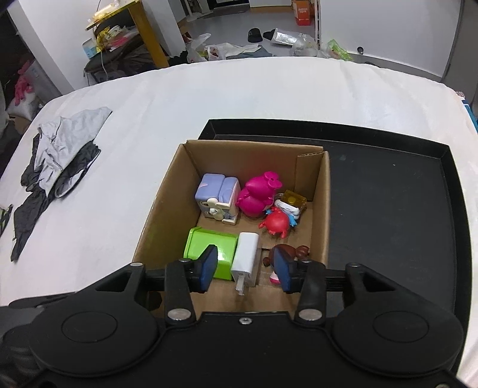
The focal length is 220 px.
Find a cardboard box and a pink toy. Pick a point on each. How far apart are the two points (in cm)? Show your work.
Cardboard box: pixel (302, 169), depth ≈ 22.6 cm
Pink toy: pixel (256, 197), depth ≈ 23.4 cm
Difference across the image ≈ 5.6 cm
Depth difference = 23.4 - 22.6 = 0.8 cm
Straight-line distance = √(difference across the image² + depth difference²) = √(5.6² + 0.8²) = 5.7 cm
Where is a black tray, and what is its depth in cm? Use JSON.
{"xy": [399, 220], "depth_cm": 23.8}
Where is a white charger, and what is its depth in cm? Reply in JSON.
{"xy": [246, 260], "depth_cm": 20.4}
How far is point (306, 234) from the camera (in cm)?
24.0
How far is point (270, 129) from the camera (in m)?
0.332
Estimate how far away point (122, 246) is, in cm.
29.5
